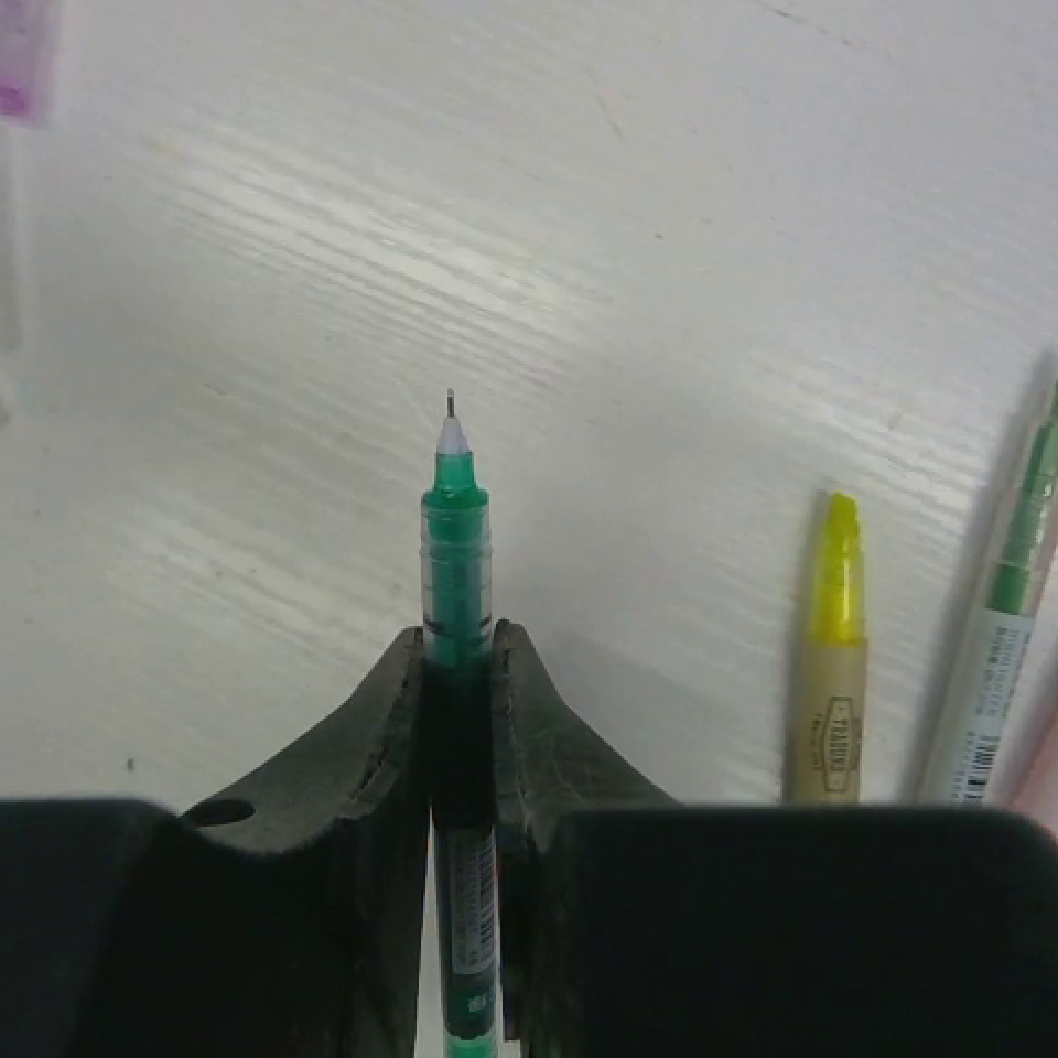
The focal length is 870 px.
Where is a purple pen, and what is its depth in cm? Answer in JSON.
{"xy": [3, 34], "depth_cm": 16.2}
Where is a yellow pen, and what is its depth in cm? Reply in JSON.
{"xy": [827, 726], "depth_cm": 15.5}
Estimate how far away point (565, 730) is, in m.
0.098
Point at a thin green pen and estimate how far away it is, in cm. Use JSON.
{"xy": [455, 505], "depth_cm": 11.8}
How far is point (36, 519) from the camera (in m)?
0.172
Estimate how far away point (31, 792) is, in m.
0.179
